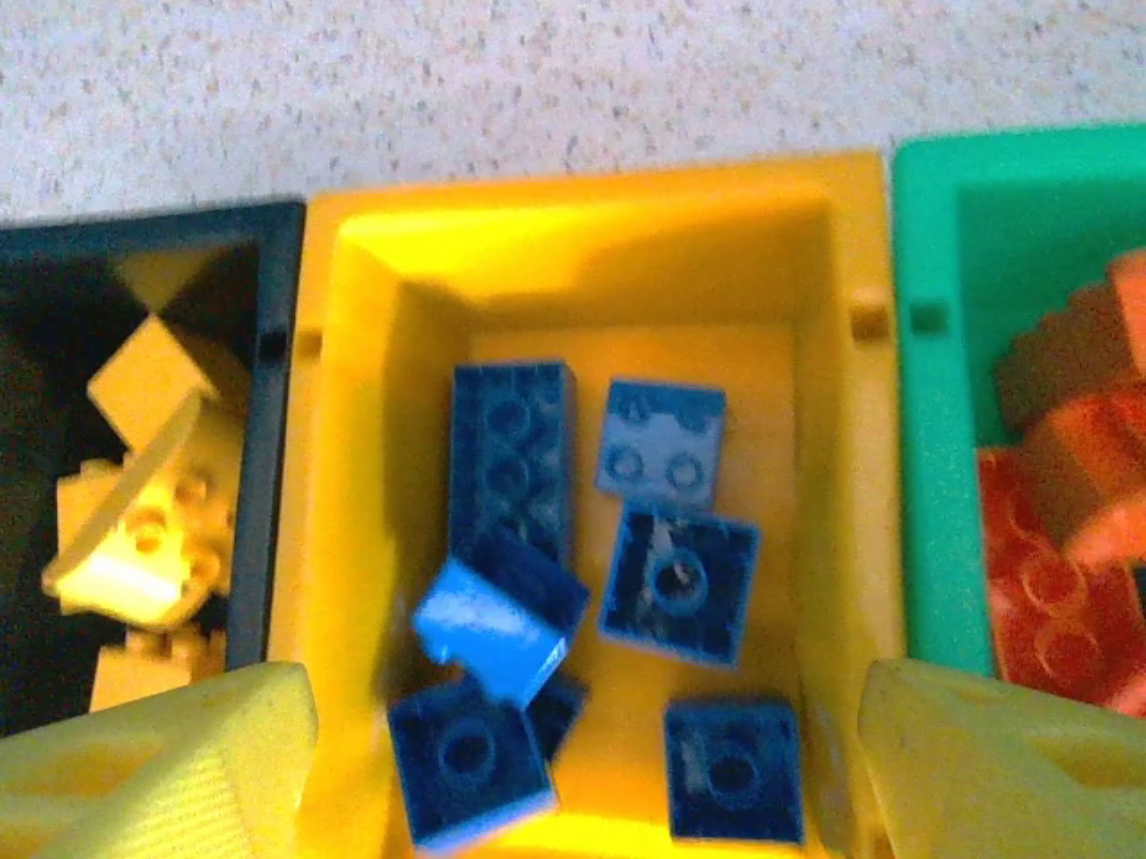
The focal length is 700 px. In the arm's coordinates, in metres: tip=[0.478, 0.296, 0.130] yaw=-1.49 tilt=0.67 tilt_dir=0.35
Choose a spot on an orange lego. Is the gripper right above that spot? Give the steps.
Orange lego: at (1068, 627)
Spot straight below the gripper: (649, 642)
Gap right in the image ~ 0.094 m
Gap up in the image ~ 0.003 m
Image right, in the arm's axes = (cos(yaw), sin(yaw)) = (cos(-1.49), sin(-1.49)) = (0.081, -0.997)
Image up, in the arm's axes = (-sin(yaw), cos(yaw)) = (0.997, 0.081)
Move = gap right * image right + gap up * image up = 0.094 * (0.081, -0.997) + 0.003 * (0.997, 0.081) = (0.011, -0.093) m
New position = tip + move = (0.478, 0.296) + (0.011, -0.093) = (0.489, 0.203) m
Length of the move = sqrt(0.011**2 + (-0.093)**2) = 0.094 m
Lined up (within 0.02 m)? 0.094 >= 0.02, so no
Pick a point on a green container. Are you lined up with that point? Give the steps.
Green container: at (1012, 222)
Spot straight below the gripper: (649, 642)
Gap right in the image ~ 0.077 m
Gap up in the image ~ 0.083 m
Image right, in the arm's axes = (cos(yaw), sin(yaw)) = (cos(-1.49), sin(-1.49)) = (0.081, -0.997)
Image up, in the arm's axes = (-sin(yaw), cos(yaw)) = (0.997, 0.081)
Move = gap right * image right + gap up * image up = 0.077 * (0.081, -0.997) + 0.083 * (0.997, 0.081) = (0.089, -0.070) m
New position = tip + move = (0.478, 0.296) + (0.089, -0.070) = (0.567, 0.226) m
Length of the move = sqrt(0.089**2 + (-0.070)**2) = 0.113 m
Lined up (within 0.02 m)? 0.113 >= 0.02, so no
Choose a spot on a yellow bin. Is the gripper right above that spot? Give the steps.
Yellow bin: at (738, 278)
Spot straight below the gripper: (649, 642)
Gap right in the image ~ 0.024 m
Gap up in the image ~ 0.086 m
Image right, in the arm's axes = (cos(yaw), sin(yaw)) = (cos(-1.49), sin(-1.49)) = (0.081, -0.997)
Image up, in the arm's axes = (-sin(yaw), cos(yaw)) = (0.997, 0.081)
Move = gap right * image right + gap up * image up = 0.024 * (0.081, -0.997) + 0.086 * (0.997, 0.081) = (0.088, -0.017) m
New position = tip + move = (0.478, 0.296) + (0.088, -0.017) = (0.566, 0.279) m
Length of the move = sqrt(0.088**2 + (-0.017)**2) = 0.090 m
Lined up (within 0.02 m)? 0.090 >= 0.02, so no
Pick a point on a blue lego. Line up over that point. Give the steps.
Blue lego: at (729, 750)
Spot straight below the gripper: (649, 642)
Gap right in the image ~ 0.017 m
Gap up in the image ~ -0.026 m
Image right, in the arm's axes = (cos(yaw), sin(yaw)) = (cos(-1.49), sin(-1.49)) = (0.081, -0.997)
Image up, in the arm's axes = (-sin(yaw), cos(yaw)) = (0.997, 0.081)
Move = gap right * image right + gap up * image up = 0.017 * (0.081, -0.997) + (-0.026) * (0.997, 0.081) = (-0.025, -0.019) m
New position = tip + move = (0.478, 0.296) + (-0.025, -0.019) = (0.453, 0.277) m
Length of the move = sqrt((-0.025)**2 + (-0.019)**2) = 0.031 m
Lined up to begin with (within 0.02 m)? 0.031 >= 0.02, so no
